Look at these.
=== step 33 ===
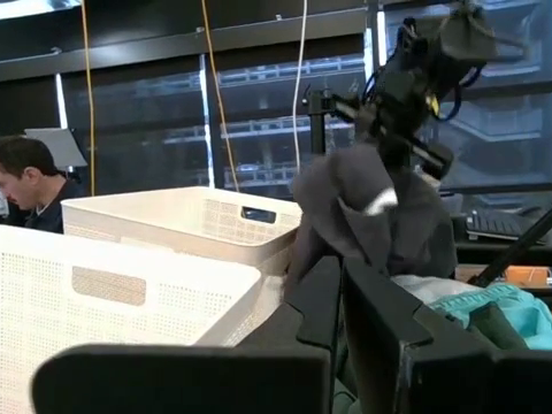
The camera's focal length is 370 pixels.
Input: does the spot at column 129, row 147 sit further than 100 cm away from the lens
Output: yes
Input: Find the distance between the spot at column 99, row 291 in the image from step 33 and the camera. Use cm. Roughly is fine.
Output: Depth: 35 cm.
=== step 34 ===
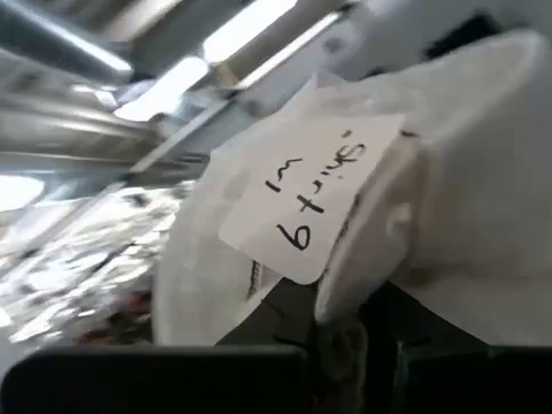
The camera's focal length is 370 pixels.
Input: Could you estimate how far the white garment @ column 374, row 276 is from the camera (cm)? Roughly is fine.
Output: Estimated at 8 cm.
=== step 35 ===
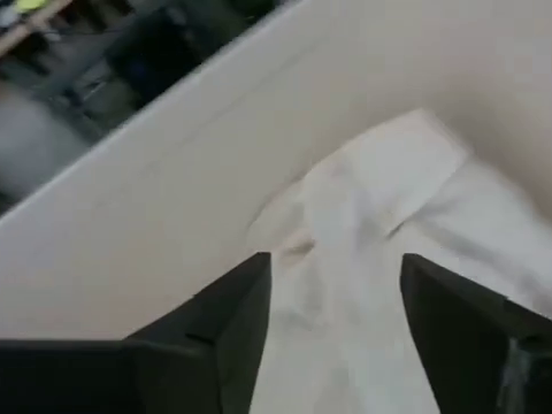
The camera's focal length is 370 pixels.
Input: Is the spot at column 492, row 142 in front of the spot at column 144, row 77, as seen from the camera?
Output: yes
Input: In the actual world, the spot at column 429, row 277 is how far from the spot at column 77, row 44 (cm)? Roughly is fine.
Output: Roughly 289 cm.
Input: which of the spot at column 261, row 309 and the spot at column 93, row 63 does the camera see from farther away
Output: My answer is the spot at column 93, row 63.
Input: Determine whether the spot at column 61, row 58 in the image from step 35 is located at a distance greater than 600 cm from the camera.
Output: no
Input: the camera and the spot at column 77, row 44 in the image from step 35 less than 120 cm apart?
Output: no
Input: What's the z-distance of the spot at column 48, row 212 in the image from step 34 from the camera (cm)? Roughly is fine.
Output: It's about 371 cm away.
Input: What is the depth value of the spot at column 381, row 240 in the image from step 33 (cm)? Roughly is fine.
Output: Depth: 38 cm.
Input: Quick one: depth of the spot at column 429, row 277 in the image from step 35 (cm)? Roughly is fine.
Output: The spot at column 429, row 277 in the image from step 35 sits about 8 cm away.
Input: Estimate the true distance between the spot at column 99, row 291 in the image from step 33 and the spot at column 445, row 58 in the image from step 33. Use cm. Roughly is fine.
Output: My estimate is 41 cm.
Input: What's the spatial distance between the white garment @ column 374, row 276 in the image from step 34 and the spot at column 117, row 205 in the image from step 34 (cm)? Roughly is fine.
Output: 459 cm or so.
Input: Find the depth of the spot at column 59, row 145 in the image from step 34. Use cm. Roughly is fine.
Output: Somewhere near 318 cm.
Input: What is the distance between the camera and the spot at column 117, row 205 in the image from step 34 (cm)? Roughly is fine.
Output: It's about 430 cm away.
